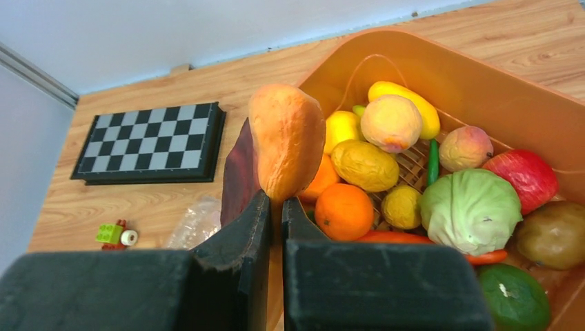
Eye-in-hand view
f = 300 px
> What's nearer the camera in this picture, pixel 70,58 or pixel 424,118? Answer in a sentence.
Pretty sure it's pixel 424,118.
> When you look at this picture and think about how far things are from the camera, which would you say is nearer, pixel 224,32 or pixel 548,108? Answer in a sentence.
The nearer one is pixel 548,108.
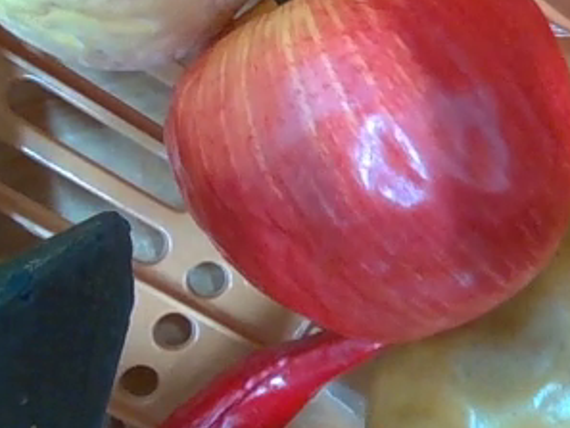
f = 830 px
> What's nearer the camera in this picture, pixel 196,91 or pixel 442,427? Answer in a sentence.
Pretty sure it's pixel 196,91.
> When you look at this picture and think about how far things are from the camera, which would you say is nearer, pixel 235,332 or pixel 388,329? Answer in a sentence.
The nearer one is pixel 388,329.
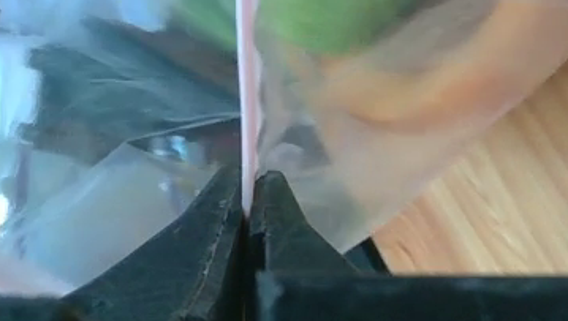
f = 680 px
> What's nearer the camera in this picture, pixel 369,305 or pixel 116,275? Answer in a sentence.
Pretty sure it's pixel 369,305.
> When you look at this picture and think about how far things are from the camera, which would you say is nearer, pixel 285,207 or pixel 562,169? Answer in a sentence.
The nearer one is pixel 285,207.
